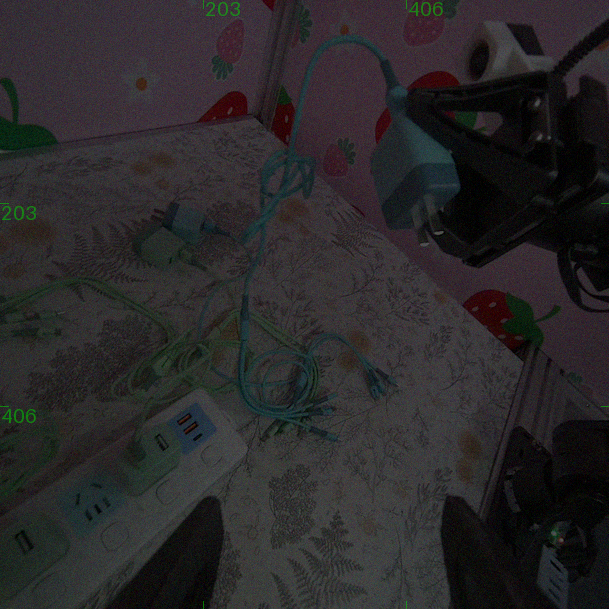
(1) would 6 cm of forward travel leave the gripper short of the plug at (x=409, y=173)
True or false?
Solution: true
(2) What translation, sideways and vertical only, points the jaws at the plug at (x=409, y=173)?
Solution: Adjust 4.1 cm right and 7.2 cm up.
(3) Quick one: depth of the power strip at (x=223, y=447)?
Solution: It's about 31.6 cm away.
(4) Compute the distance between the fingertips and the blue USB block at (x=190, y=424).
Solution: 26.1 cm.
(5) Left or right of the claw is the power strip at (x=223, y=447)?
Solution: Left, no doubt.
